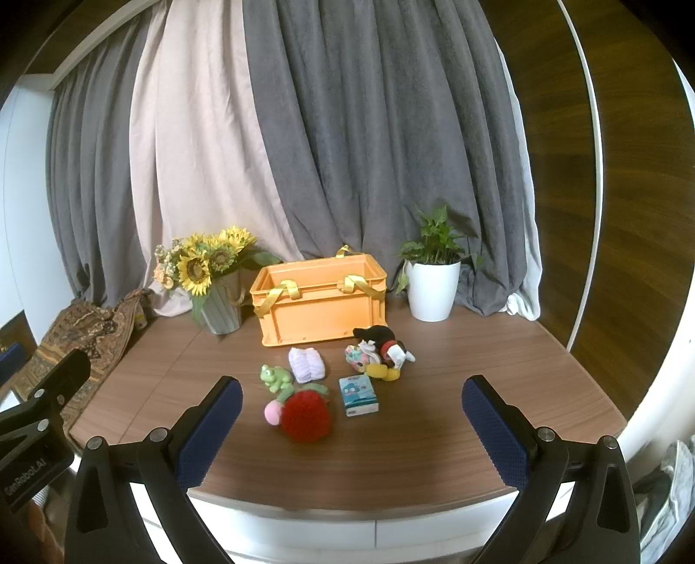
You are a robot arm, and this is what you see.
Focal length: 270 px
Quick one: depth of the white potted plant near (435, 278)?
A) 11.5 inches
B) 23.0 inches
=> B)
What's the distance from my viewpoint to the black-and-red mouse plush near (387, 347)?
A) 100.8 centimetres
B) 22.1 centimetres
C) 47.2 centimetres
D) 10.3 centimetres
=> C)
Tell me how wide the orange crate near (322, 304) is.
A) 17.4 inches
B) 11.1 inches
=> B)
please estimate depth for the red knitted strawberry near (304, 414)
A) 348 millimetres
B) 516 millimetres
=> A)
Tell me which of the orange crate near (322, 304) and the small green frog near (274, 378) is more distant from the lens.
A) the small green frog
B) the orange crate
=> B)
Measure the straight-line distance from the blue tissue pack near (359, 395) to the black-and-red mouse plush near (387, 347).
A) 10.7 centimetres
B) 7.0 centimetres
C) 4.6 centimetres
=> A)
